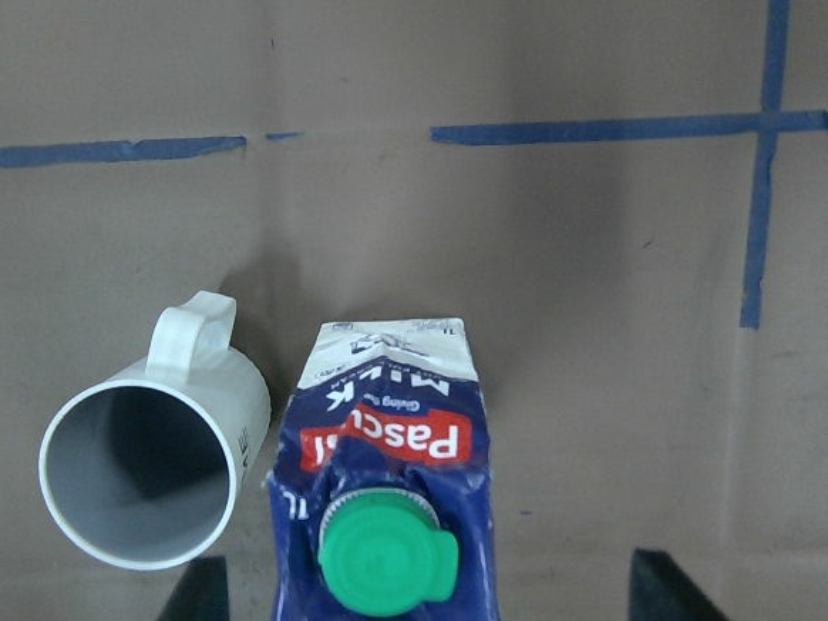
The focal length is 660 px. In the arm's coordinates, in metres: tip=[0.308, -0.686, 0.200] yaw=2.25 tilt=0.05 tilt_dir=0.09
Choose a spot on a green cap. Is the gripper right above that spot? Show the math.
Green cap: pixel (387, 557)
Where the gripper would land: (423, 554)
Error right in the image ≈ -0.008 m
Error up in the image ≈ -0.001 m
Image right, in the arm's axes = (cos(yaw), sin(yaw)) = (cos(2.25), sin(2.25)) = (-0.628, 0.778)
Image up, in the arm's axes = (-sin(yaw), cos(yaw)) = (-0.778, -0.628)
Move = error right * image right + error up * image up = -0.008 * (-0.628, 0.778) + (-0.001) * (-0.778, -0.628) = (0.006, -0.006) m
New position = tip + move = (0.308, -0.686) + (0.006, -0.006) = (0.314, -0.692) m
Distance to move = sqrt(0.006^2 + (-0.006)^2) = 0.008 m
Lined up (within 0.02 m)? 0.008 < 0.02, so yes
